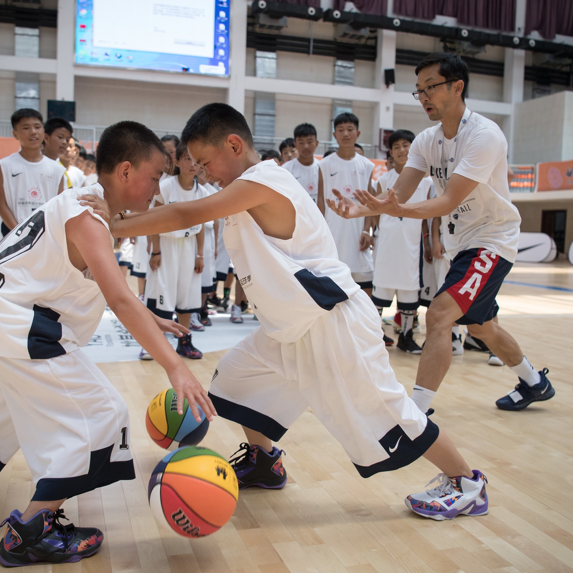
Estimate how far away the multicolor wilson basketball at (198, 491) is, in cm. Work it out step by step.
Opposite edges: (193, 445), (193, 538)
Physical size ~ 27.1 cm
Apparent size = 538 - 445 = 93 px
Focal length ~ 590 px
Distance = focal length * physical size / apparent size = 590 * 27.1 / 93 = 171.9 cm
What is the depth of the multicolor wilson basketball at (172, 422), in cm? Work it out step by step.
Opposite edges: (149, 404), (200, 441)
Physical size ~ 25.0 cm
Apparent size = sqrt((200 - 149)**2 + (441 - 404)**2) = 63 px
Distance = focal length * physical size / apparent size = 590 * 25.0 / 63 = 234.1 cm
